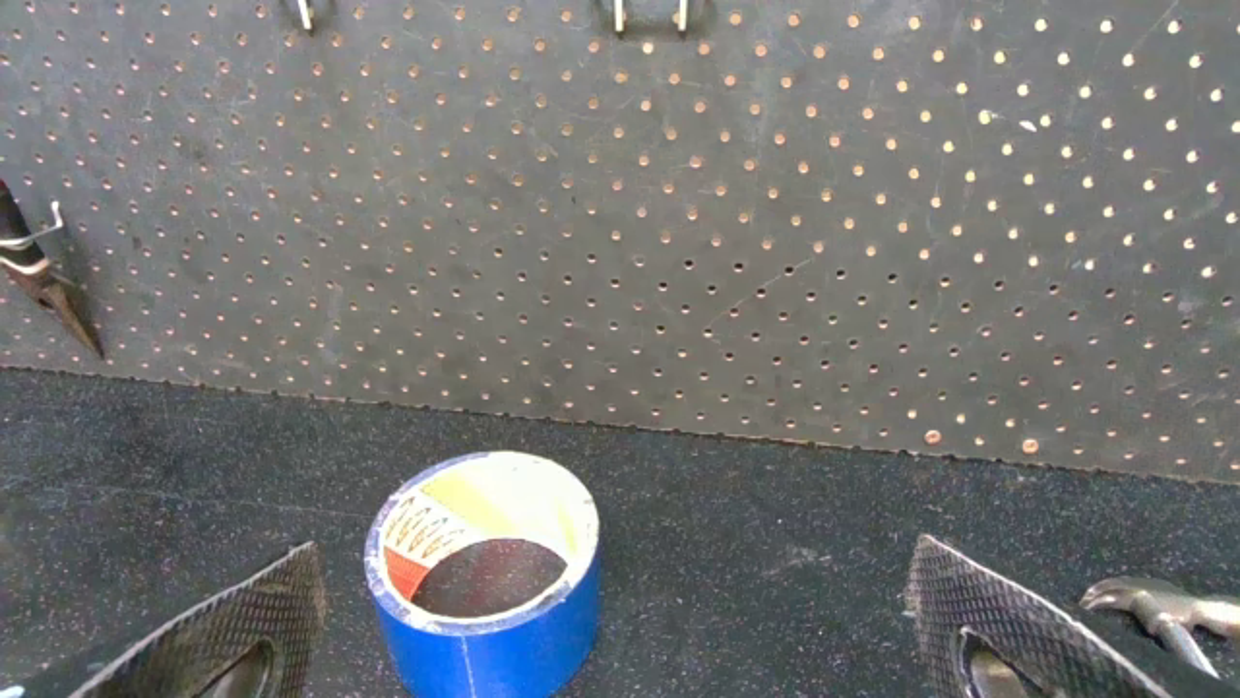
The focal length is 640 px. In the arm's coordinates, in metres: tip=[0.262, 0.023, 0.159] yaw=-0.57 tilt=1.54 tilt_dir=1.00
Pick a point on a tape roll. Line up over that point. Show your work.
Tape roll: pixel (485, 532)
Going straight down, the gripper lands: below the image
Offset right in the image ~ -0.062 m
Offset up in the image ~ 0.143 m
Image right, in the arm's axes = (cos(yaw), sin(yaw)) = (cos(-0.57), sin(-0.57)) = (0.842, -0.540)
Image up, in the arm's axes = (-sin(yaw), cos(yaw)) = (0.540, 0.842)
Move = offset right * image right + offset up * image up = -0.062 * (0.842, -0.540) + 0.143 * (0.540, 0.842) = (0.025, 0.154) m
New position = tip + move = (0.262, 0.023) + (0.025, 0.154) = (0.287, 0.177) m
Distance to move = sqrt(0.025**2 + 0.154**2) = 0.156 m
Lined up to begin with (within 0.02 m)? 0.156 >= 0.02, so no
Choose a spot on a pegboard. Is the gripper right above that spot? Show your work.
Pegboard: pixel (824, 222)
Going straight down, the gripper lands: below the image
Offset right in the image ~ 0.099 m
Offset up in the image ~ 0.235 m
Image right, in the arm's axes = (cos(yaw), sin(yaw)) = (cos(-0.57), sin(-0.57)) = (0.842, -0.540)
Image up, in the arm's axes = (-sin(yaw), cos(yaw)) = (0.540, 0.842)
Move = offset right * image right + offset up * image up = 0.099 * (0.842, -0.540) + 0.235 * (0.540, 0.842) = (0.210, 0.144) m
New position = tip + move = (0.262, 0.023) + (0.210, 0.144) = (0.472, 0.167) m
Distance to move = sqrt(0.210**2 + 0.144**2) = 0.255 m
Lined up (within 0.02 m)? 0.255 >= 0.02, so no
